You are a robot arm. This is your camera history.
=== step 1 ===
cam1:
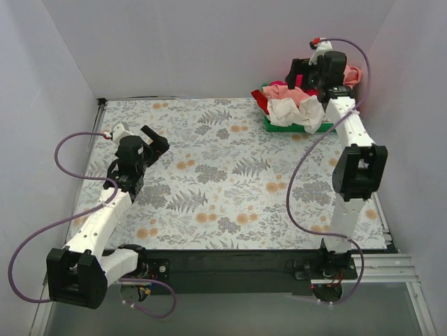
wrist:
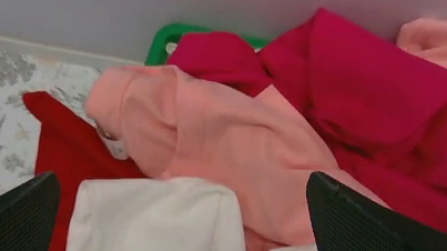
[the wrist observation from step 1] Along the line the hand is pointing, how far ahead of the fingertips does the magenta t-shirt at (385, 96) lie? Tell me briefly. Looks like 105 mm.
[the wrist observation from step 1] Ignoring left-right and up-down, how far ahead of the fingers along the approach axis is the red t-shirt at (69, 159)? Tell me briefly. 95 mm.
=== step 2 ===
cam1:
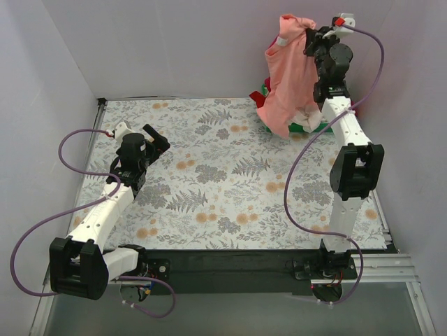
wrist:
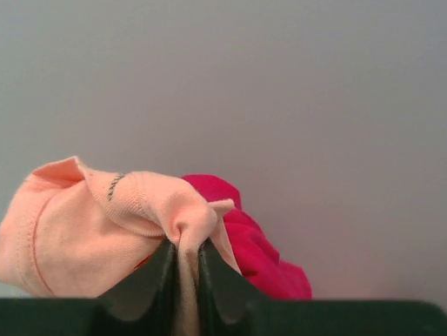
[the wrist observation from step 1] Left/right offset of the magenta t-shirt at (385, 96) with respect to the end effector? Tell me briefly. 125 mm to the right.
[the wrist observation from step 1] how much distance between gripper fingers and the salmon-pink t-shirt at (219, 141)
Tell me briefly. 143 mm in a straight line.
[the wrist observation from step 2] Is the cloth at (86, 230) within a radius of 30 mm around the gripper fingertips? No
